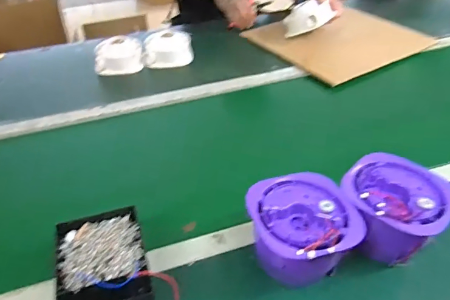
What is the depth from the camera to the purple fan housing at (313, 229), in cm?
54.4
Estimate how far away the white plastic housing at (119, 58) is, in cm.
105.4
